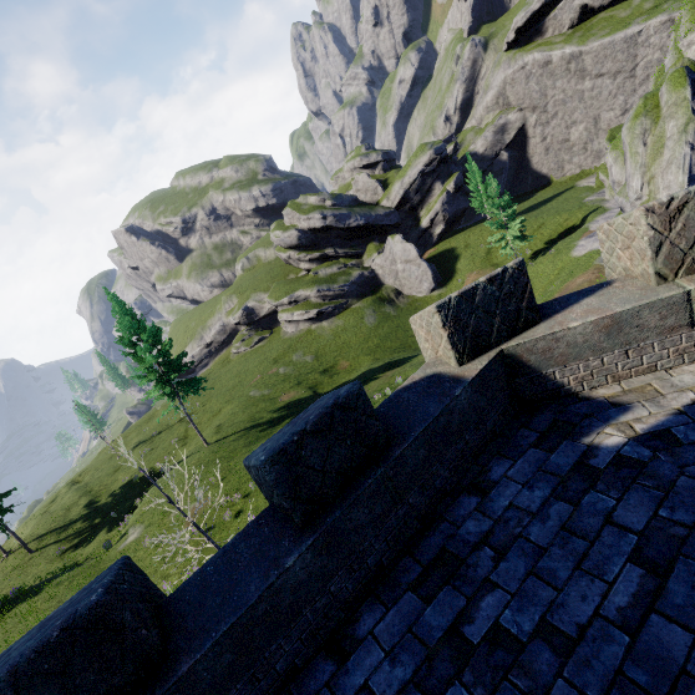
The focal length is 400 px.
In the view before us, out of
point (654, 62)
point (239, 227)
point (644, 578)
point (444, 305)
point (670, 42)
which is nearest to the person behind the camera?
point (644, 578)

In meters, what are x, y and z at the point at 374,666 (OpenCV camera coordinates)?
(0.23, 2.92, 3.71)

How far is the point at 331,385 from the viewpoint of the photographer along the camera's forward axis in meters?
40.5

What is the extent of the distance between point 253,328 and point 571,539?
196ft

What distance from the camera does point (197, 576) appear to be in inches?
162

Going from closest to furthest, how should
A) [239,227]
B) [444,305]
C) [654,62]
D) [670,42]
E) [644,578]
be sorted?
[644,578] < [444,305] < [670,42] < [654,62] < [239,227]

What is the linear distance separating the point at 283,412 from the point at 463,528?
33445mm

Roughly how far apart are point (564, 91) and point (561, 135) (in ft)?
18.5

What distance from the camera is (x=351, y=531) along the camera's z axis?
4.15 metres

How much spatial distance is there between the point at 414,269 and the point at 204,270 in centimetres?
4311

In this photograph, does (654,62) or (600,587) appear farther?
(654,62)

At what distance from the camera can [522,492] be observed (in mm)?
4632

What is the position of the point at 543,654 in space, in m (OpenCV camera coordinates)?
(1.56, 2.46, 3.31)

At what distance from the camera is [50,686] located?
291cm

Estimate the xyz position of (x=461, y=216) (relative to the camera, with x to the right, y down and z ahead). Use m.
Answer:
(17.55, -20.56, 62.45)

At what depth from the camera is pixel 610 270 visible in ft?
20.5

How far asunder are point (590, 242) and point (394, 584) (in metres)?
39.0

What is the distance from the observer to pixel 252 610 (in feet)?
11.7

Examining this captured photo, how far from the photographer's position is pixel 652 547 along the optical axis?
12.0 ft

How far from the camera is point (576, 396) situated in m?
5.61

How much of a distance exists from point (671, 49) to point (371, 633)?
53577 millimetres

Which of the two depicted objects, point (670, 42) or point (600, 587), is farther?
point (670, 42)

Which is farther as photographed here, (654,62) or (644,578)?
(654,62)
